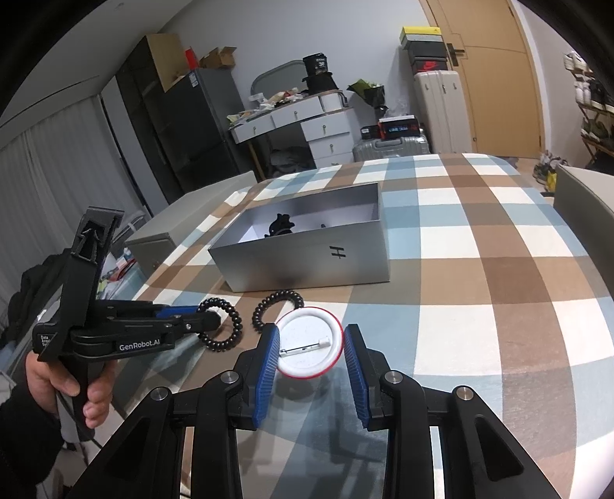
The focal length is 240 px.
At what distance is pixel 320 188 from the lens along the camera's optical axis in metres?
0.495

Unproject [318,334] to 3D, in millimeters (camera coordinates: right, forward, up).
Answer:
(6, 120, -44)

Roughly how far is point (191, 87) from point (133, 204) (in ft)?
6.701

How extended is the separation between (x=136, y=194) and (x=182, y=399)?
3.482 meters

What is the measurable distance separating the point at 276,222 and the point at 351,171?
0.335 meters

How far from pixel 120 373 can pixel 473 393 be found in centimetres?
34.9

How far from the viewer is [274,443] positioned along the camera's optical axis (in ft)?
0.382

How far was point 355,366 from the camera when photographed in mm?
86

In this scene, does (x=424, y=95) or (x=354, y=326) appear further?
(x=424, y=95)

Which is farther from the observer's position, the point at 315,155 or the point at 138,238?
the point at 315,155

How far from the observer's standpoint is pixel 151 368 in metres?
0.204

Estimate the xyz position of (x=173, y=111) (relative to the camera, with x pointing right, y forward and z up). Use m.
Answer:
(-1.275, 1.772, 1.349)

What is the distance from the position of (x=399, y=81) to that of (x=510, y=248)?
1.960 m

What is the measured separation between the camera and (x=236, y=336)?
0.205 m

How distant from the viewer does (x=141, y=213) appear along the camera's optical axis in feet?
5.092

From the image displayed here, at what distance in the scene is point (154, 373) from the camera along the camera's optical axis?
0.646ft

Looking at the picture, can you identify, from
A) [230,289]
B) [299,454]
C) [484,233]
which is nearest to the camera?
[299,454]

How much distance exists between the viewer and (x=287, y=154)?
1975mm

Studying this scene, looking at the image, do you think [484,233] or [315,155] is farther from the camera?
[315,155]

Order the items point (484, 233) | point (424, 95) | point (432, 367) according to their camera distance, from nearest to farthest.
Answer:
point (432, 367) → point (484, 233) → point (424, 95)

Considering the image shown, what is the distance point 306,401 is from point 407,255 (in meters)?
0.170

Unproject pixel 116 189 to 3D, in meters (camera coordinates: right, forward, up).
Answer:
(-2.687, 2.540, 0.915)

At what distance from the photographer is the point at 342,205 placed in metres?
0.280
